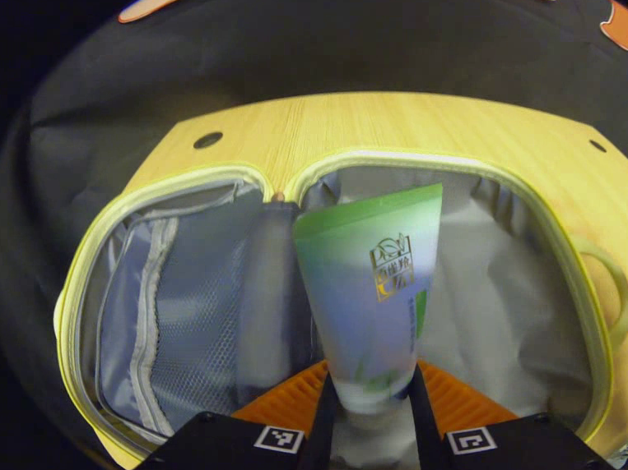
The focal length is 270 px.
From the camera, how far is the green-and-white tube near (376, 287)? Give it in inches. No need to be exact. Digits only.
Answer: 3
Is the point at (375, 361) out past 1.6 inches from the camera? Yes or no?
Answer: yes
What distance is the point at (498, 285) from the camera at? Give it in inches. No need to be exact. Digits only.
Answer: 7
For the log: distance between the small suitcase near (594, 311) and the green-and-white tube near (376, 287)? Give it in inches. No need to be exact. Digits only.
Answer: 7
